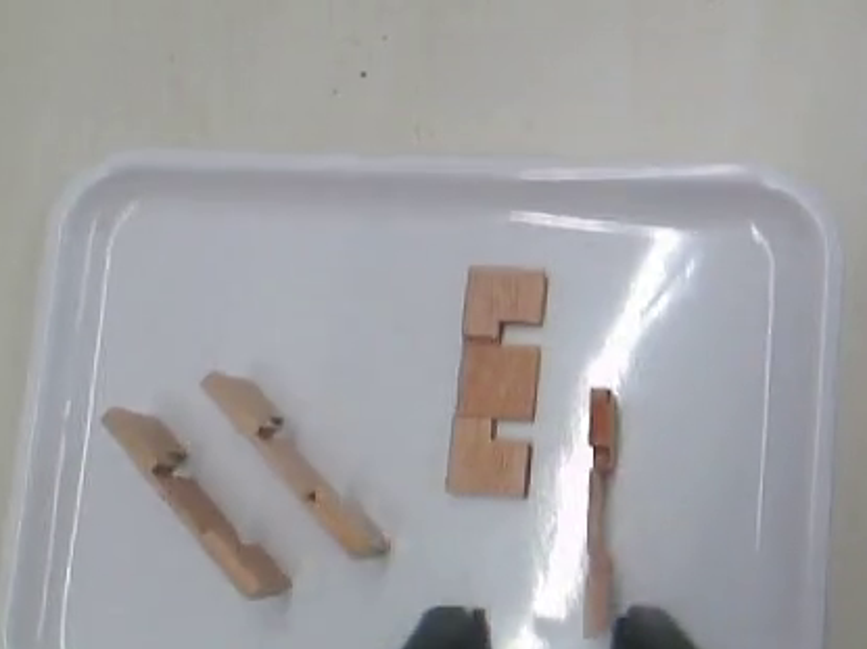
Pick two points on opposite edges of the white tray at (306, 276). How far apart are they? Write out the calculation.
True span ≈ 26.6 cm
Opposite edges: (21, 440), (829, 475)
Apparent span = sqrt((829 - 21)^2 + (475 - 440)^2) = 809 px
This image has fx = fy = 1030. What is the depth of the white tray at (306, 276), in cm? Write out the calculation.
Depth = focal length * true span / apparent span = 1030 * 26.6 / 809 = 33.9 cm
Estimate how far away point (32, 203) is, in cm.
36.2
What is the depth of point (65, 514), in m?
0.35
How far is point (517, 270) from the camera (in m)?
0.33
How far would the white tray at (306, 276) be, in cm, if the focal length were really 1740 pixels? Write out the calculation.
Depth = focal length * true span / apparent span = 1740 * 26.6 / 809 = 57.2 cm
